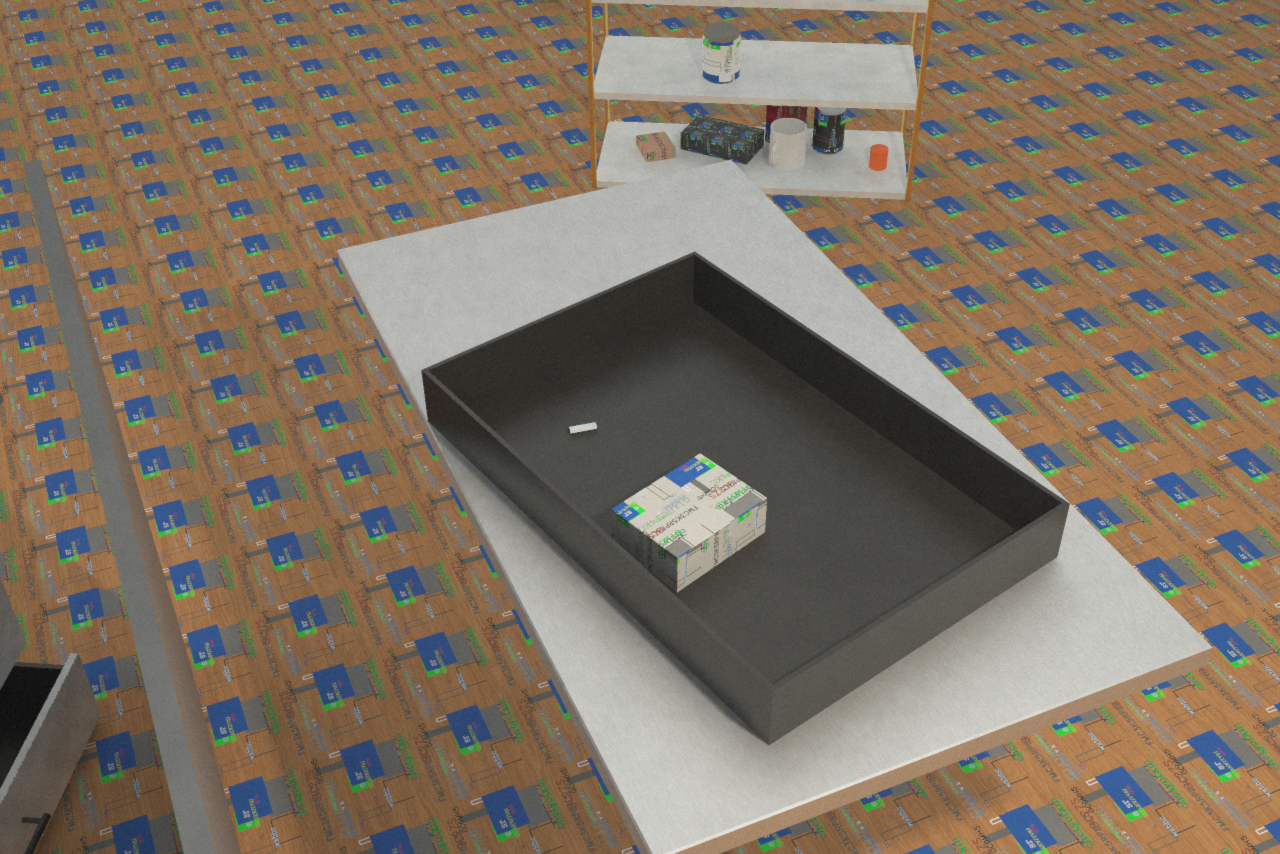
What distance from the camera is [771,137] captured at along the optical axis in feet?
11.36

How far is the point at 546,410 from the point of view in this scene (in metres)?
1.74

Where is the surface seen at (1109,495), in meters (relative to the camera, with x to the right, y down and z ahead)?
(0.829, 0.121, 2.623)

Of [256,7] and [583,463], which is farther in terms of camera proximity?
[256,7]

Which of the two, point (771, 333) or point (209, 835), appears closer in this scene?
point (209, 835)

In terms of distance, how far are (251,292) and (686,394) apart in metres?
1.65

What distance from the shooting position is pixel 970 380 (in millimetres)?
2884

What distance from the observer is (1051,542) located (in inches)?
59.89

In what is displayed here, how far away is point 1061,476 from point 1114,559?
1.15m

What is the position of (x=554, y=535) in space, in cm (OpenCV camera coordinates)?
(-9.0, 11.4, 156.7)

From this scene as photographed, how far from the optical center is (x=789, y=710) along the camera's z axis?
135.2 cm

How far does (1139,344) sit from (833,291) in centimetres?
127.9

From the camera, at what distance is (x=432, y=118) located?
3.74 m

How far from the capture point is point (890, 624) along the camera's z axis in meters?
1.39

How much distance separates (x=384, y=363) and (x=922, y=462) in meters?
1.53

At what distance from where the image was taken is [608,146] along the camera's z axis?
11.760ft

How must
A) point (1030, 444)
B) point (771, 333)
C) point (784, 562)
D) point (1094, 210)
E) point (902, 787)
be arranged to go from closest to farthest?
point (784, 562), point (771, 333), point (902, 787), point (1030, 444), point (1094, 210)

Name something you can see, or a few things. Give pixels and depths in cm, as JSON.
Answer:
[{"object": "box", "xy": [689, 521], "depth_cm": 151.8}]
